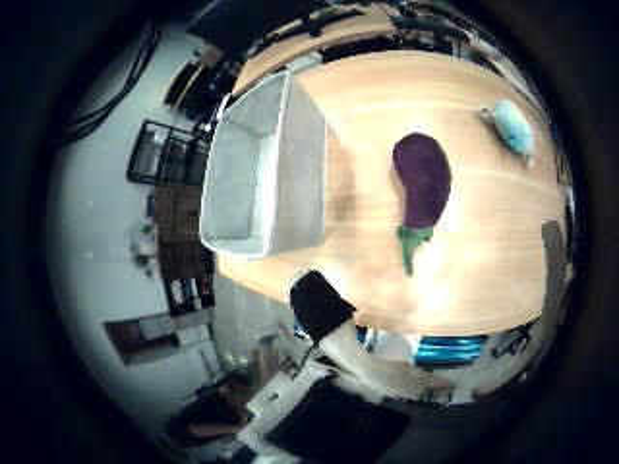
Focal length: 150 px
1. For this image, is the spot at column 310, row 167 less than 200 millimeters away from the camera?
No
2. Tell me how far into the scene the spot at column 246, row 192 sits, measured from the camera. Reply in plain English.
The camera is separated from the spot at column 246, row 192 by 384 millimeters.
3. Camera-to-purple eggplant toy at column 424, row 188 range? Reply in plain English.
Relative to the camera, the purple eggplant toy at column 424, row 188 sits at a depth of 167 millimeters.
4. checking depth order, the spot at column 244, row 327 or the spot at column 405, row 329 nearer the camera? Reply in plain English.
From the camera's viewpoint, the closer of the spot at column 244, row 327 and the spot at column 405, row 329 is the spot at column 405, row 329.
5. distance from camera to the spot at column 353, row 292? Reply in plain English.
The distance from the camera to the spot at column 353, row 292 is 276 millimeters.
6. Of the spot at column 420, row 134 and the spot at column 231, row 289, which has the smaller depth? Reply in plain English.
Between the spot at column 231, row 289 and the spot at column 420, row 134, the nearer to the camera turns out to be the spot at column 420, row 134.
